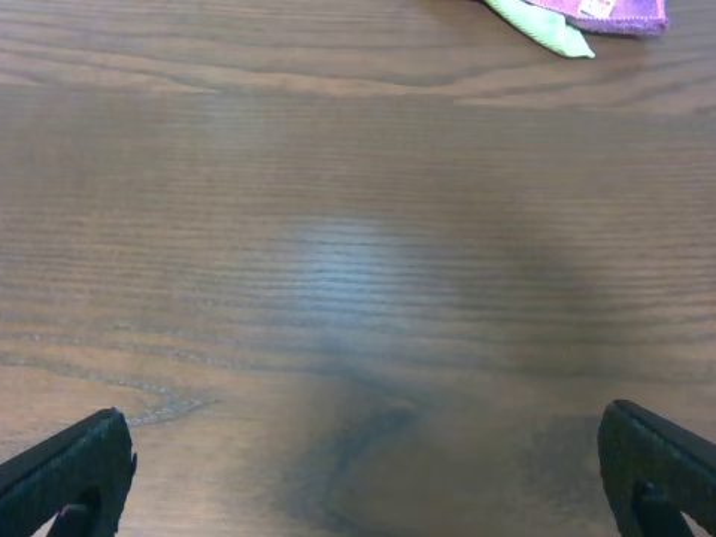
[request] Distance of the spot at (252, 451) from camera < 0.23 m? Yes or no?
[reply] yes
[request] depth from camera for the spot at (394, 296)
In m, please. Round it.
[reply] 0.21
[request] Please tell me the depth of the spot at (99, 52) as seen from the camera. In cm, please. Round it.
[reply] 30
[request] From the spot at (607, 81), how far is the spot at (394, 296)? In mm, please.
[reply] 203
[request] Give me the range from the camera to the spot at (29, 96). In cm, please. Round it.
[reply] 27
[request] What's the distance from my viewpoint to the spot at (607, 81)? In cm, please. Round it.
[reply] 30
